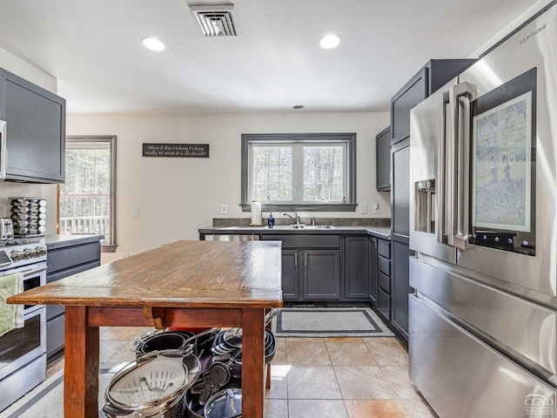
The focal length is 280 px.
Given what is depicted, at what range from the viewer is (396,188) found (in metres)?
2.34

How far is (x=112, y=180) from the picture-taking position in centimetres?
375

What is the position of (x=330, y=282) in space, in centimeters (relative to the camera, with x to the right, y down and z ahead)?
(58, 83, 318)

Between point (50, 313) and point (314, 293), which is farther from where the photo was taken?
point (314, 293)

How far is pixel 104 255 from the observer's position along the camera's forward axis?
3.77m

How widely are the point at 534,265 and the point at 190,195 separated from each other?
3565 mm

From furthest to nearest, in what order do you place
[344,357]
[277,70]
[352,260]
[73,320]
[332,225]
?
[332,225] → [352,260] → [277,70] → [344,357] → [73,320]

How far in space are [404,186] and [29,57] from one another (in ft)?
11.0

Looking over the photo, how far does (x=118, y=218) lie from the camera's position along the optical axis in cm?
378

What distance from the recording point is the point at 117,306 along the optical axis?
875 millimetres

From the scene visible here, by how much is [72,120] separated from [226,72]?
8.23ft

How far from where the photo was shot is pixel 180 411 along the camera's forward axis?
1.06 m

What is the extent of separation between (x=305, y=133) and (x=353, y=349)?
103 inches

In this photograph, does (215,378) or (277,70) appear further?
(277,70)

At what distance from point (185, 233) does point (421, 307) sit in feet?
9.96

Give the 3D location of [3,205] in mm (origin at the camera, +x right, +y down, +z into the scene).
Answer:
(-2282, -32, 2342)

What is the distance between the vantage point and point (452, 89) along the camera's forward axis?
1.21m

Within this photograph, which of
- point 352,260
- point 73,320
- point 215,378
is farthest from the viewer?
point 352,260

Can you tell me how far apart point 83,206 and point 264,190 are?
246 cm

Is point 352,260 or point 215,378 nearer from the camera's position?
point 215,378

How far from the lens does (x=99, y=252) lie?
256 cm

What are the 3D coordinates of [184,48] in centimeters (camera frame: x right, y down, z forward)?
(-76, -130, 228)

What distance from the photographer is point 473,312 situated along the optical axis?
1.18m
